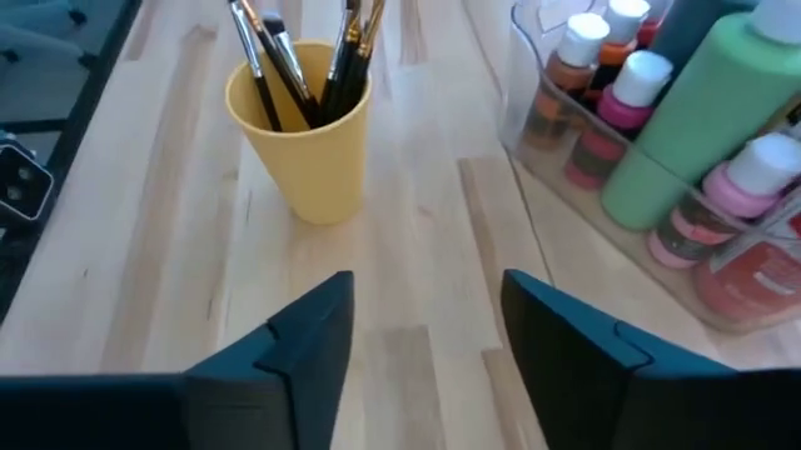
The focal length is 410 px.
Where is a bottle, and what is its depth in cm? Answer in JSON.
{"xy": [739, 81], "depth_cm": 19.3}
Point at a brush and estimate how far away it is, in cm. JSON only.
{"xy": [257, 70], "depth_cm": 24.0}
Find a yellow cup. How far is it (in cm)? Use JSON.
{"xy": [313, 158], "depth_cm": 22.7}
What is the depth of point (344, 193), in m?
0.276
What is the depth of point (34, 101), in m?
1.500
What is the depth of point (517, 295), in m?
0.099
